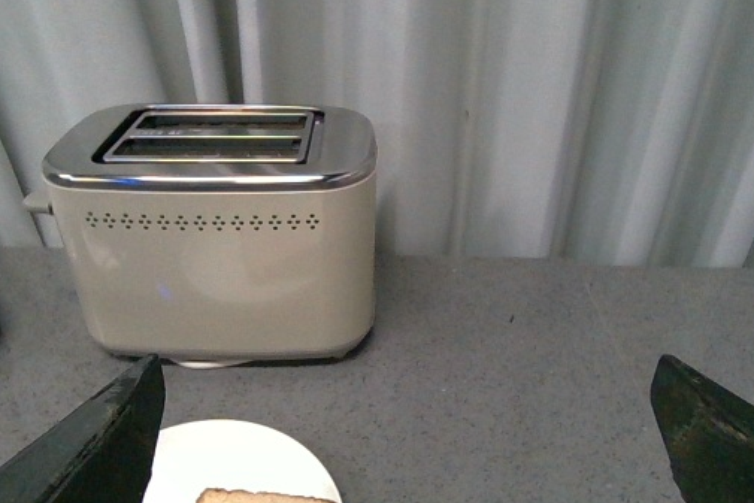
For alignment with the plate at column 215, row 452, how should the TCP move across and up or down in its own frame?
left 10.3 centimetres; down 27.7 centimetres
how far in front of the tool tip is the plate, along the approach
21.4 centimetres
